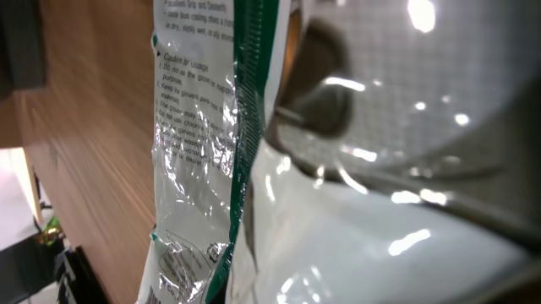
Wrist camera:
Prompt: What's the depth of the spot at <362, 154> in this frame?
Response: Depth: 0.07 m.

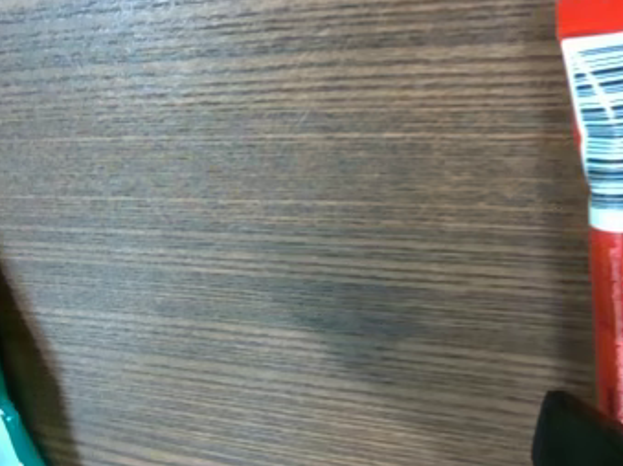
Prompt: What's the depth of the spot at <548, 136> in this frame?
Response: Depth: 0.11 m.

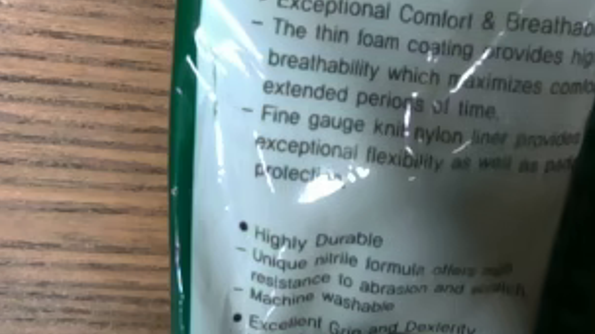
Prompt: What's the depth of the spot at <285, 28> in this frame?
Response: Depth: 0.08 m.

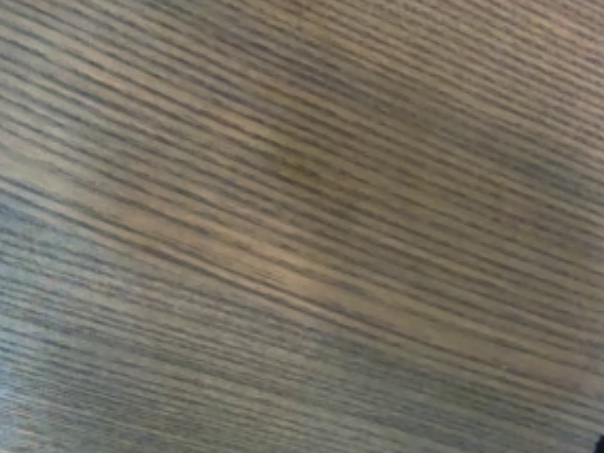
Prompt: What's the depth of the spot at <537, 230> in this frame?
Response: Depth: 0.17 m.

